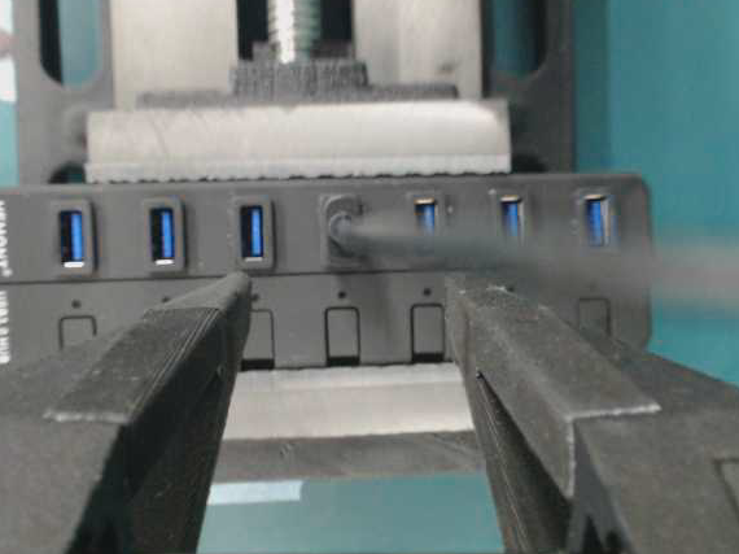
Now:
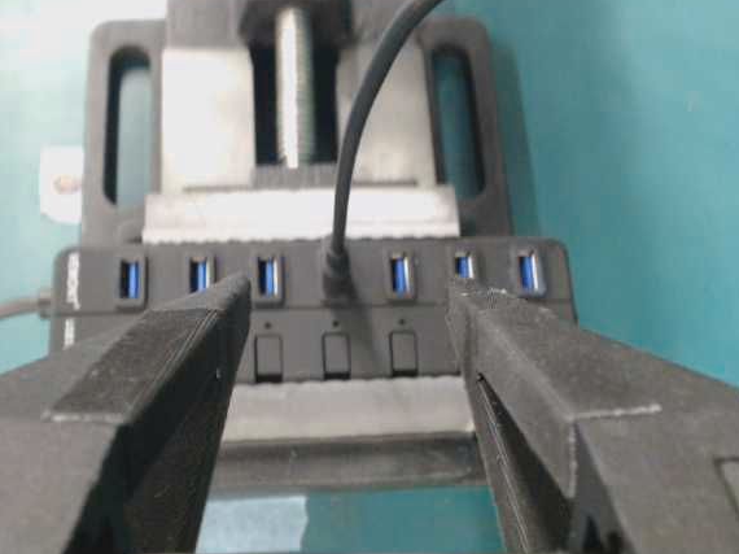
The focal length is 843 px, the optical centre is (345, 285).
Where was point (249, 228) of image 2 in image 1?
[228, 160]
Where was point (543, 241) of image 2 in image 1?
[620, 180]
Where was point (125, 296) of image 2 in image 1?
[68, 257]
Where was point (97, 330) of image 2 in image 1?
[36, 304]
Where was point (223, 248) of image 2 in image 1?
[194, 190]
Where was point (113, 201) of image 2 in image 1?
[56, 78]
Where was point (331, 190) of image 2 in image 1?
[339, 104]
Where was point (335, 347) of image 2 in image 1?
[341, 325]
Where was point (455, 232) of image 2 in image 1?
[505, 166]
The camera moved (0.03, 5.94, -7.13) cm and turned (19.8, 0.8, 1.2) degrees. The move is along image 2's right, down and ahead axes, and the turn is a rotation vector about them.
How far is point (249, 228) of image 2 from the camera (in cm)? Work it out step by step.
In image 1: (228, 160)
Lens distortion: small
Corrected for the turn = (228, 160) rotated by (-19.8, -0.8, -1.2) degrees = (215, 457)
Disparity in y = 457 - 228 = 229 px
Pixels from centre = 457 - 285 = 172 px
Depth = (focal length · move down - pixels from centre · move ahead) / disparity = (843 · 5.94 - 172 · (-7.13)) / 229 = (5007.42 - (-1226.36)) / 229 = 6233.78 / 229 = 27.2 cm
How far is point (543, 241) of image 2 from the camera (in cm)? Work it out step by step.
In image 1: (620, 180)
Lens distortion: small
Corrected for the turn = (620, 180) rotated by (-19.8, -0.8, -1.2) degrees = (612, 469)
Disparity in y = 469 - 241 = 228 px
Pixels from centre = 469 - 285 = 184 px
Depth = (focal length · move down - pixels from centre · move ahead) / disparity = (843 · 5.94 - 184 · (-7.13)) / 228 = (5007.42 - (-1311.92)) / 228 = 6319.34 / 228 = 27.7 cm
